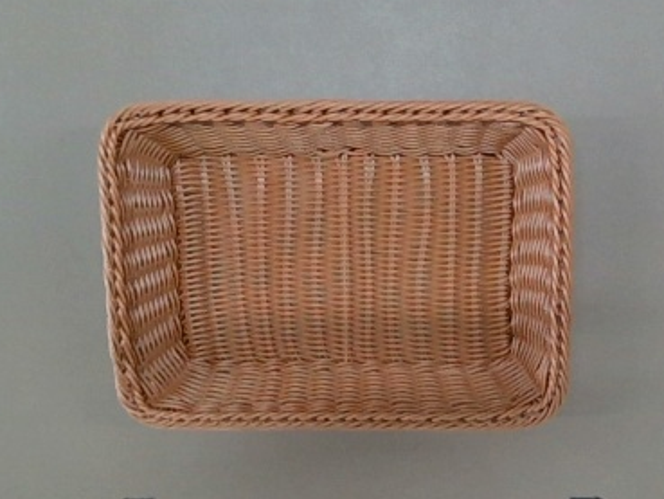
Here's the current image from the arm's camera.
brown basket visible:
Yes.
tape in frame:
No.
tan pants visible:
No.
